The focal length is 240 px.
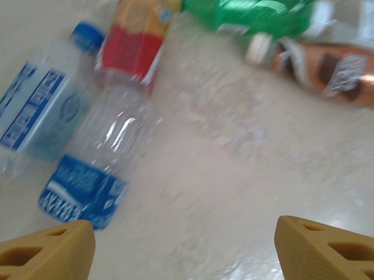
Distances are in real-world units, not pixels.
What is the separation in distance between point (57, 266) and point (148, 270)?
7.45 inches

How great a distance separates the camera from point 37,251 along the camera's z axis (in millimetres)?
69

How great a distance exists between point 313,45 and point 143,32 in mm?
176

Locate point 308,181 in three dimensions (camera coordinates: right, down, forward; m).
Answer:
(0.133, 0.045, 0.269)

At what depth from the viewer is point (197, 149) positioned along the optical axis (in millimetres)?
265

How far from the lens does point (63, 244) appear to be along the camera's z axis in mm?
72

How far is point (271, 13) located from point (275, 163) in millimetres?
160

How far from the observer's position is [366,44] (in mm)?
268

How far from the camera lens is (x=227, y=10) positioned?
0.819 ft

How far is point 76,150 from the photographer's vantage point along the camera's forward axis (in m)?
0.194

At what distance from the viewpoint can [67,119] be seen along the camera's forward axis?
0.226 meters

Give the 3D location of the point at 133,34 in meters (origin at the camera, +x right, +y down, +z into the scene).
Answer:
(-0.049, -0.097, 0.222)

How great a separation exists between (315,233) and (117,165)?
0.161 m

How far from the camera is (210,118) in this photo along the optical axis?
0.274 m

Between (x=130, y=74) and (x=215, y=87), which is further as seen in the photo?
(x=215, y=87)

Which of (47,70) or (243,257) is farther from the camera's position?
(243,257)
